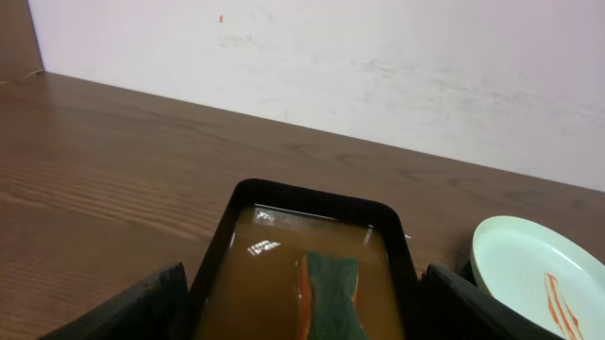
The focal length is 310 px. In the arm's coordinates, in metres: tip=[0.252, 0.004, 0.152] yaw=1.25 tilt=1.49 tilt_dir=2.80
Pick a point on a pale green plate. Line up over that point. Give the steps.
Pale green plate: at (530, 269)
Spot straight below the gripper: below the picture
Error right in the picture ≈ 0.292 m
Error up in the picture ≈ 0.174 m
Picture right, in the arm's axes = (cos(yaw), sin(yaw)) = (cos(1.25), sin(1.25)) = (0.315, 0.949)
Picture up, in the arm's axes = (-sin(yaw), cos(yaw)) = (-0.949, 0.315)
Move = error right * picture right + error up * picture up = 0.292 * (0.315, 0.949) + 0.174 * (-0.949, 0.315) = (-0.073, 0.332) m
New position = tip + move = (0.252, 0.004) + (-0.073, 0.332) = (0.179, 0.336) m
Length of the move = sqrt((-0.073)^2 + 0.332^2) = 0.340 m
Lined up already (within 0.02 m)? 0.340 >= 0.02, so no
